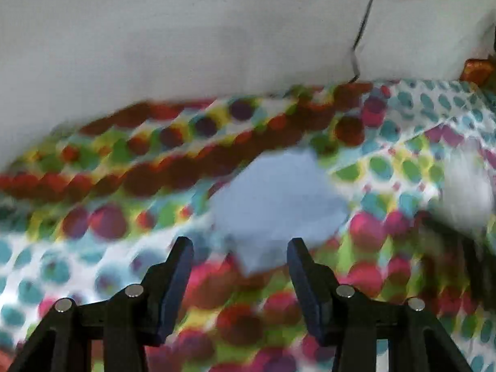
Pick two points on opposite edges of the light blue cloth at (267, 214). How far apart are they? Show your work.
Real span ≈ 7.1 cm
Opposite edges: (225, 243), (327, 175)
Apparent span = √((327 - 225)² + (243 - 175)²) = 123 px
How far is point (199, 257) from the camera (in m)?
0.15
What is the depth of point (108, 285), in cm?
14.1
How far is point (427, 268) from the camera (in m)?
0.14
